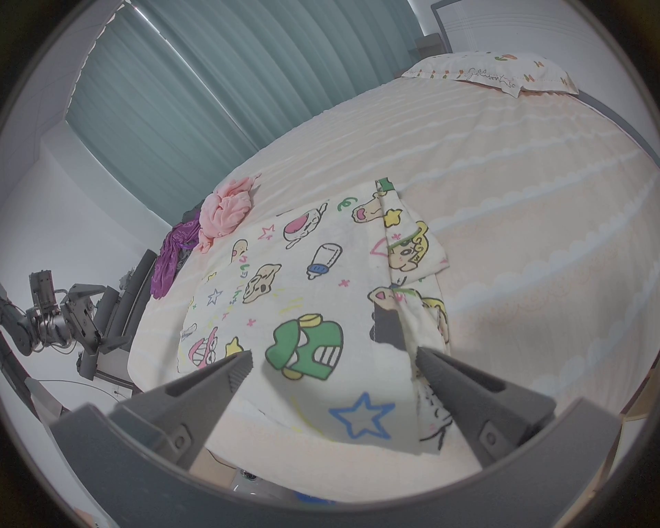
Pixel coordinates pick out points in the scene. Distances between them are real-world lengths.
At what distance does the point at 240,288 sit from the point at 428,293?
178mm

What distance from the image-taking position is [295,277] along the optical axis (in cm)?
15.4

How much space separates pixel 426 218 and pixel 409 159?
12.5cm

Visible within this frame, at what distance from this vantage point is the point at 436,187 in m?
0.176

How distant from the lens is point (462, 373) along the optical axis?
54 mm

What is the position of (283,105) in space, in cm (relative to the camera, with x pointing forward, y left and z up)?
(110.1, 37.0, 126.9)

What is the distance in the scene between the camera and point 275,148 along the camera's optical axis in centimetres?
83.4

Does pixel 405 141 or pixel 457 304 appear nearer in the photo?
pixel 457 304

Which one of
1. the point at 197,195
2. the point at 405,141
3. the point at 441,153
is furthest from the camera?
the point at 197,195

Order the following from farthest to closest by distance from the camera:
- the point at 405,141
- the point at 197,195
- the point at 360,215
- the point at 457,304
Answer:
the point at 197,195
the point at 405,141
the point at 360,215
the point at 457,304

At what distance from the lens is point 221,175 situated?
4.984ft

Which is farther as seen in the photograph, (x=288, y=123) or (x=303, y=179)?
(x=288, y=123)

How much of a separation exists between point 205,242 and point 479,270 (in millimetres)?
565

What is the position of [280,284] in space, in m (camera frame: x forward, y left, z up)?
(0.155, 0.044, -0.018)

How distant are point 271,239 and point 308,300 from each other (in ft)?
0.329

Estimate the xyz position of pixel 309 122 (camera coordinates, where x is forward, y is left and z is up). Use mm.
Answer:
(907, 128, 871)

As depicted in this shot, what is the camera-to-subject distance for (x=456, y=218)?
14.6cm

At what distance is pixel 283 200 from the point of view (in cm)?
34.4

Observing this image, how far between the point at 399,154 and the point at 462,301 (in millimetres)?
242

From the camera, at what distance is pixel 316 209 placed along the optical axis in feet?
0.633

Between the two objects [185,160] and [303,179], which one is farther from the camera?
[185,160]

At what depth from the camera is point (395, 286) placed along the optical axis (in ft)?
0.429

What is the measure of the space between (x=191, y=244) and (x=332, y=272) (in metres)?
0.650
